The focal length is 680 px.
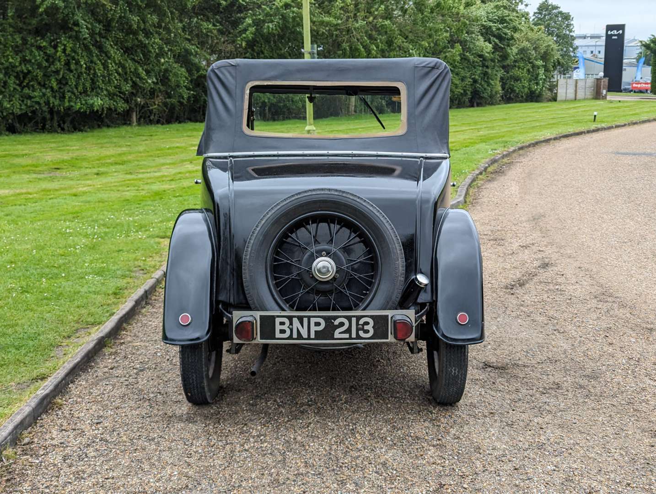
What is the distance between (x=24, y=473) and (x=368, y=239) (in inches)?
85.5

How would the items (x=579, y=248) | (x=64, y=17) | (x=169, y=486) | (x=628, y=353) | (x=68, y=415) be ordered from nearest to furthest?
(x=169, y=486) < (x=68, y=415) < (x=628, y=353) < (x=579, y=248) < (x=64, y=17)

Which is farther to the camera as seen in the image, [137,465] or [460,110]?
[460,110]

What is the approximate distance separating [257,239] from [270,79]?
76.2 inches

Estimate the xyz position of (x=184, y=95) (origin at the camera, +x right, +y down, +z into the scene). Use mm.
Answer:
(-5804, -6099, 27312)

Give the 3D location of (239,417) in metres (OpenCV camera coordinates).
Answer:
(-0.53, 1.02, 4.03)

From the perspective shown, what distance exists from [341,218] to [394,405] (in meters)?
1.23

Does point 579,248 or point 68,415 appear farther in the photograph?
point 579,248

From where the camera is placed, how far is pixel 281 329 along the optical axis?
3758 mm

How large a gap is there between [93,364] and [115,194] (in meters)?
8.06

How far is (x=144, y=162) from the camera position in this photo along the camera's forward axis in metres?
17.3

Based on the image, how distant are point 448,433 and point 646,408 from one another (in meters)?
1.27

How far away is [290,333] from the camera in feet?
12.3

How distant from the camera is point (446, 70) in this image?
5281 mm

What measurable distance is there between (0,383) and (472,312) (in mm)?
3039

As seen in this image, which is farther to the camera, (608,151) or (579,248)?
(608,151)

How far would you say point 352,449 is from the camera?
3631mm

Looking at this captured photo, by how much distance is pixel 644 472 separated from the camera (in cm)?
335

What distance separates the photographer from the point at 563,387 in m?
4.39

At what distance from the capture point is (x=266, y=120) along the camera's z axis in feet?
17.8

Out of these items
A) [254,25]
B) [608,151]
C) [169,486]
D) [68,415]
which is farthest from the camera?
[254,25]

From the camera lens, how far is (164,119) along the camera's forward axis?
93.8 feet

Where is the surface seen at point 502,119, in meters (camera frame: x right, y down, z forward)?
(7.80, -5.71, 30.25)
